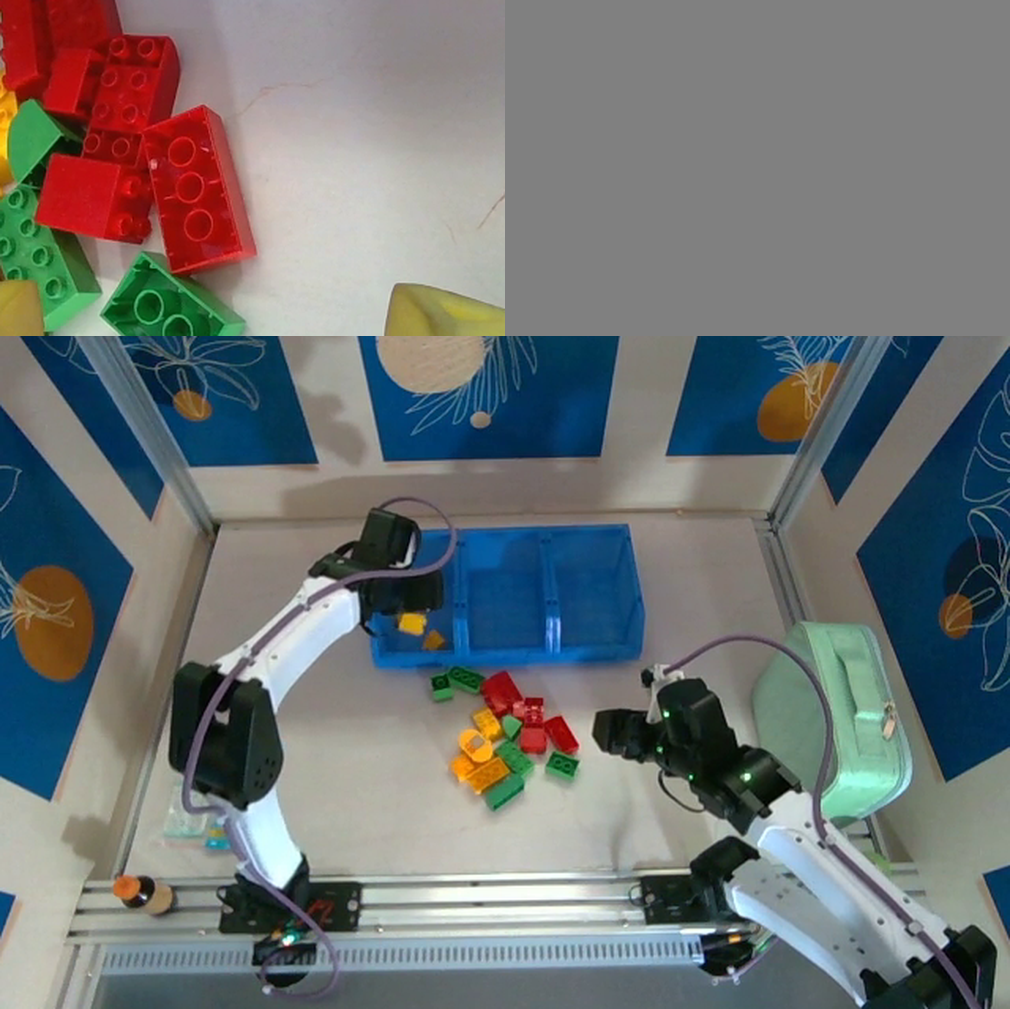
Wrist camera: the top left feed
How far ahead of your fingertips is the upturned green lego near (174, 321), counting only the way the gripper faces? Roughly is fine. The along-axis distance from the fingertips to the upturned green lego near (174, 321) works out to 90 mm.
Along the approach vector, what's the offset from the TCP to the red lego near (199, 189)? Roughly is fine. Ignoring sideways offset, the red lego near (199, 189) is ahead of the fingertips along the gripper's pointing direction by 126 mm.
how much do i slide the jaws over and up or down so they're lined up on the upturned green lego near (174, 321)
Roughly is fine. To aim the arm at the upturned green lego near (174, 321), jog it 15 mm left and 101 mm down.
